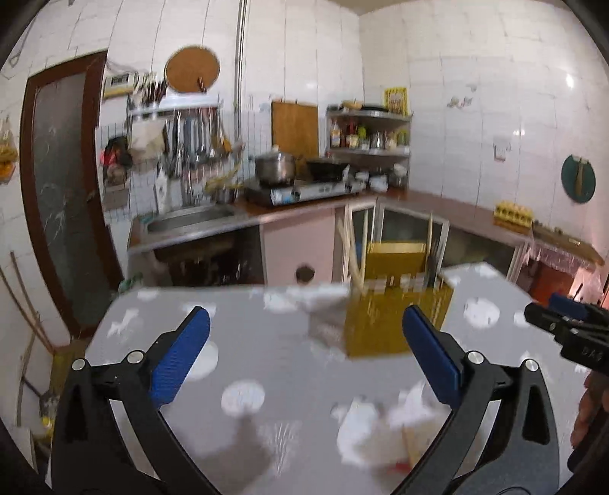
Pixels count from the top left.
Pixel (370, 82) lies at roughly 1.88 m from the camera.
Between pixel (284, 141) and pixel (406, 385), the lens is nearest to pixel (406, 385).
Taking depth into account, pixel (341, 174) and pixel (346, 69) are 1.21 m apart.
